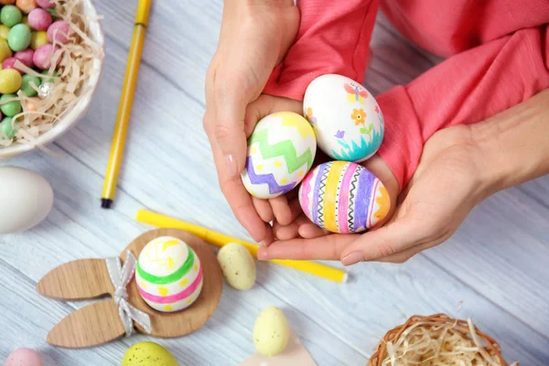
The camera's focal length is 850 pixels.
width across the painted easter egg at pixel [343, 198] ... 4.2 centimetres.
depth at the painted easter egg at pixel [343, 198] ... 51.3 centimetres.
